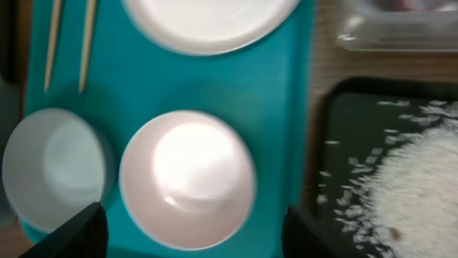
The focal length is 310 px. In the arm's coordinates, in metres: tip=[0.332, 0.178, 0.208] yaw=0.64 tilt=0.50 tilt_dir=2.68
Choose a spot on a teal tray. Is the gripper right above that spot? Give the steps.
Teal tray: pixel (244, 86)
Where the gripper would land: (248, 145)
Error right in the image ≈ -0.004 m
Error up in the image ≈ 0.057 m
Image right, in the arm's axes = (cos(yaw), sin(yaw)) = (cos(0.64), sin(0.64)) = (0.802, 0.597)
Image up, in the arm's axes = (-sin(yaw), cos(yaw)) = (-0.597, 0.802)
Move = error right * image right + error up * image up = -0.004 * (0.802, 0.597) + 0.057 * (-0.597, 0.802) = (-0.037, 0.043) m
Goal = tip + move = (0.332, 0.178) + (-0.037, 0.043) = (0.295, 0.221) m
Distance to move = sqrt((-0.037)^2 + 0.043^2) = 0.057 m
Lined up (within 0.02 m)? 0.057 >= 0.02, so no
